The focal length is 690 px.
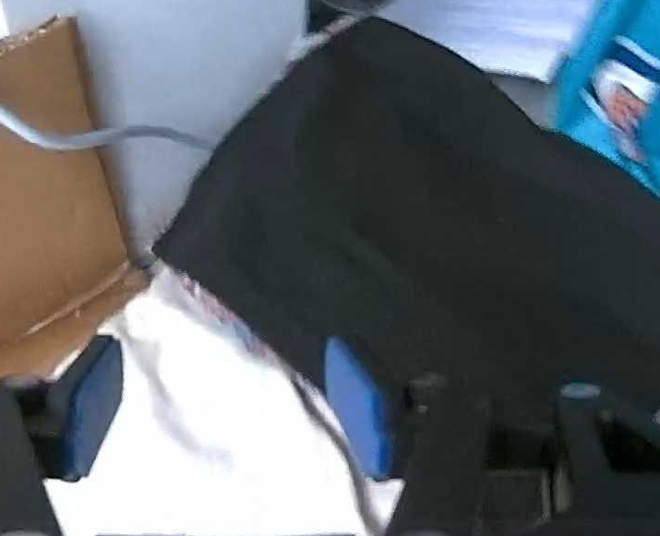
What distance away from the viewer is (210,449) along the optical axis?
39.8 centimetres

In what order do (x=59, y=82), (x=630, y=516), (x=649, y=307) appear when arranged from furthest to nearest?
(x=649, y=307) → (x=59, y=82) → (x=630, y=516)

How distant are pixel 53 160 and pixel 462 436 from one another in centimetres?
35.5

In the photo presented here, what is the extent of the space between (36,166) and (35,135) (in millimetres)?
55

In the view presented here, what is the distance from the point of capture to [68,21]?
32.1 centimetres

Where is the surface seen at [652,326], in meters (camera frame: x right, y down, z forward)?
(0.223, 0.044, 0.435)

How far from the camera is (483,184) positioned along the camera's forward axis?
1.586 ft

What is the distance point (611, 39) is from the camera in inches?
16.38

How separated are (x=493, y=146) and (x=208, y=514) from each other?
0.323 metres

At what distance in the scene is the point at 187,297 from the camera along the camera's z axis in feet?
1.492

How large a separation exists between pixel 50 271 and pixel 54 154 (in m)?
0.100

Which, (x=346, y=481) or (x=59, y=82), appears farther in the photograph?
(x=346, y=481)

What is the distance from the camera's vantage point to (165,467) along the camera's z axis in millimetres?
391

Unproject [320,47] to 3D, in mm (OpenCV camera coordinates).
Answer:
(-5, -166, 499)

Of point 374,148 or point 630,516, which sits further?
point 374,148

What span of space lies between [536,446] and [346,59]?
1.431 ft

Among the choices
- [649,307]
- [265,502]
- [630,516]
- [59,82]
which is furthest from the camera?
[649,307]

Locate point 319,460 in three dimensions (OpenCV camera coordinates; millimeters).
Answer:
(-4, 115, 398)

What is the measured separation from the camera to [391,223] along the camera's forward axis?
0.450 m

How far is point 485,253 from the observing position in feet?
1.480

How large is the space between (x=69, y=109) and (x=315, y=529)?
280 millimetres

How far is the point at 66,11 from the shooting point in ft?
1.122

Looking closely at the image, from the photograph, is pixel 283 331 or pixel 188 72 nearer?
pixel 283 331
